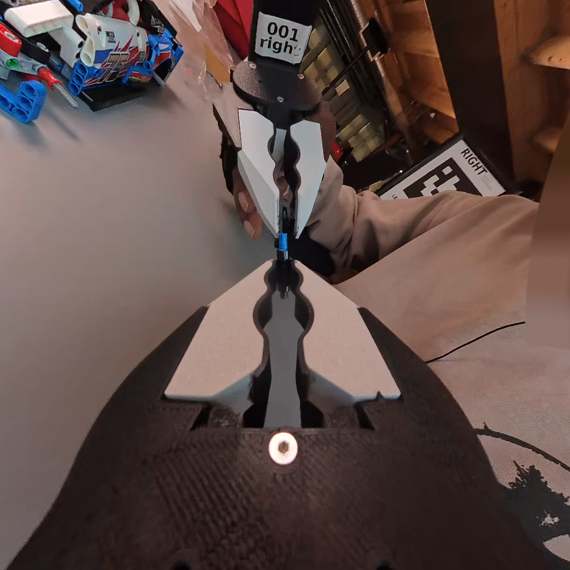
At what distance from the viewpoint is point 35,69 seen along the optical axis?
0.14 metres

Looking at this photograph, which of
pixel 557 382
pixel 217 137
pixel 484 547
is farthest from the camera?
pixel 217 137

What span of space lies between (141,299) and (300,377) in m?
0.11

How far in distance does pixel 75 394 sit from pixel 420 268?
33.7 cm

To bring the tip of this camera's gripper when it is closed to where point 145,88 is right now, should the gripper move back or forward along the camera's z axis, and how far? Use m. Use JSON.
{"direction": "forward", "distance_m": 0.101}

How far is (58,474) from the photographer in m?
0.08

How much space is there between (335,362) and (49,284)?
13.0 cm

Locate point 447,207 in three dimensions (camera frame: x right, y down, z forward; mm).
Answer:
(234, -111, 344)

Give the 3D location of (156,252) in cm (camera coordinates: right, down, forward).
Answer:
(-8.9, -2.2, 16.5)

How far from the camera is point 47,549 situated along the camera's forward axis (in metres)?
0.04

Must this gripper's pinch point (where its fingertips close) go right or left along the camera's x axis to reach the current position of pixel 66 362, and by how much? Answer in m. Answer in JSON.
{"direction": "left", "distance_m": 0.091}

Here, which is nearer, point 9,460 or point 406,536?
point 406,536

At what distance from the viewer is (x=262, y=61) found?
0.653 ft

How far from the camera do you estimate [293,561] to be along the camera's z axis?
37 millimetres

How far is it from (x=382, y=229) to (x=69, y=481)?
40.3 centimetres

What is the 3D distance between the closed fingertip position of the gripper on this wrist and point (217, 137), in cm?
31.2

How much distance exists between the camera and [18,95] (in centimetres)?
12.8

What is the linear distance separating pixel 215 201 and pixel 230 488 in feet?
0.86

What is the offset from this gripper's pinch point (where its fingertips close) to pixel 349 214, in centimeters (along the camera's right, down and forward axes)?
(10.5, -10.0, 23.5)

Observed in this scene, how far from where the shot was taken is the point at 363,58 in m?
4.82

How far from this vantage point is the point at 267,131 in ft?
0.57

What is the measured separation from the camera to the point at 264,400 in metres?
0.17

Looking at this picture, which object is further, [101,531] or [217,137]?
[217,137]

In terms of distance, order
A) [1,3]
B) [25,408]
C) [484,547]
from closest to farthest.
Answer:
[484,547] → [25,408] → [1,3]

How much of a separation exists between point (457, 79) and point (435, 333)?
5015 mm

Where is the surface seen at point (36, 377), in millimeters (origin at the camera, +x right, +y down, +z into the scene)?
(-95, 35, 91)

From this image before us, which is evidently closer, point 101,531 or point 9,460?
point 101,531
